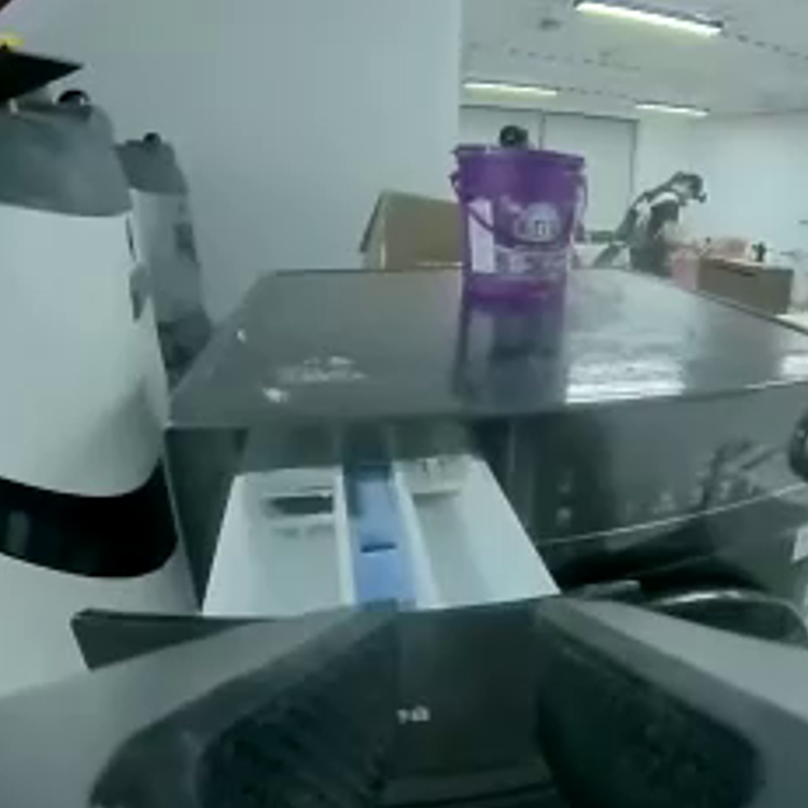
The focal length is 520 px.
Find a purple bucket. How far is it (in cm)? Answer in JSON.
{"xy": [522, 197], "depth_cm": 60.6}
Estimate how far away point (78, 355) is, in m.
0.449
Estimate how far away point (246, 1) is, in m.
1.372
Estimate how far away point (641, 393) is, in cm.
35.1
